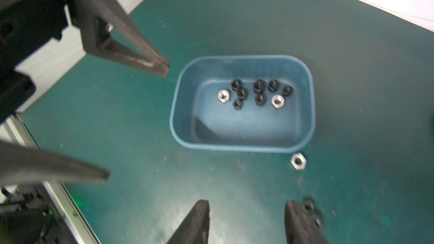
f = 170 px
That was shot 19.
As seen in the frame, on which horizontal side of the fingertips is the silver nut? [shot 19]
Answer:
right
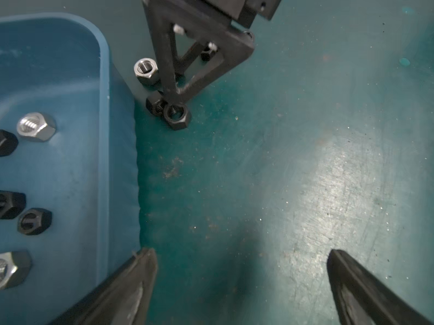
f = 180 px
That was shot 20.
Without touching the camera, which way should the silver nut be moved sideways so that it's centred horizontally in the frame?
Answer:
right
